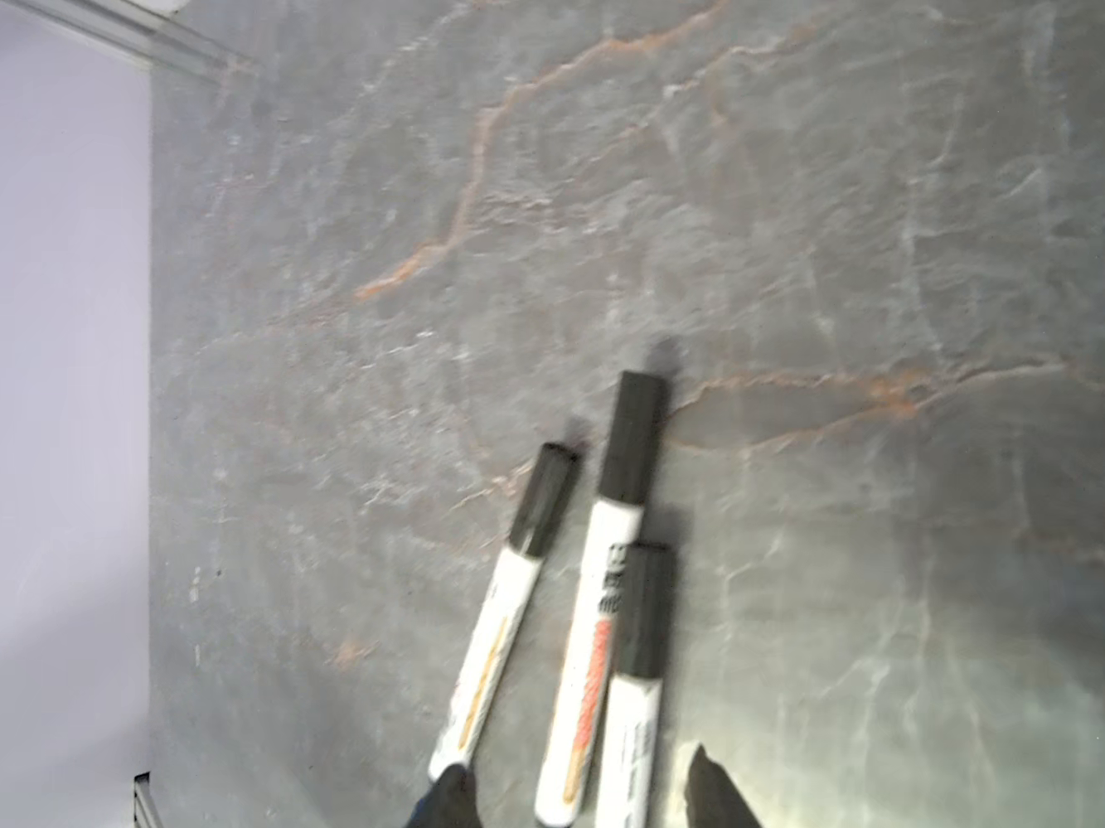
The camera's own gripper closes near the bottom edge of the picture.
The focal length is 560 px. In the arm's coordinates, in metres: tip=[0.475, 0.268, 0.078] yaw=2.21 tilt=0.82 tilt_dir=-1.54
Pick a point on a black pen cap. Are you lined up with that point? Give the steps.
Black pen cap: pixel (641, 630)
Where the gripper would land if lowered straight down: (745, 676)
Error right in the picture: about -0.024 m
Error up in the picture: about 0.009 m
Picture right, in the arm's axes = (cos(yaw), sin(yaw)) = (cos(2.21), sin(2.21)) = (-0.597, 0.803)
Picture up, in the arm's axes = (-sin(yaw), cos(yaw)) = (-0.803, -0.597)
Move = error right * picture right + error up * picture up = -0.024 * (-0.597, 0.803) + 0.009 * (-0.803, -0.597) = (0.007, -0.025) m
Target = tip + move = (0.475, 0.268) + (0.007, -0.025) = (0.482, 0.243) m
Length of the move = sqrt(0.007^2 + (-0.025)^2) = 0.026 m
Lined up (within 0.02 m)? 0.026 >= 0.02, so no
